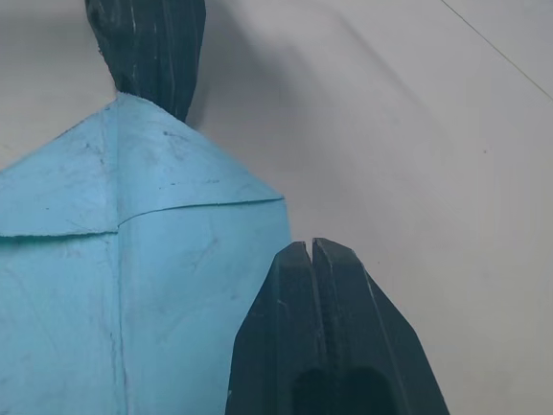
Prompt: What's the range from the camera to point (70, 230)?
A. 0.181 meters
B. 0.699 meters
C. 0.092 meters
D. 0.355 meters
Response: C

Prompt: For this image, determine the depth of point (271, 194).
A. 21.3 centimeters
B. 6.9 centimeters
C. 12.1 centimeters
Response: C

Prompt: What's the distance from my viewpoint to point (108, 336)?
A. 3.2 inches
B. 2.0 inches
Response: A

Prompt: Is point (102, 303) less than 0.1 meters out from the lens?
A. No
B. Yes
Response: B

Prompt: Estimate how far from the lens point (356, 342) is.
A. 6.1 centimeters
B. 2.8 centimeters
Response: A

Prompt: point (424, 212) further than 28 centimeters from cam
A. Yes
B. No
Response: B

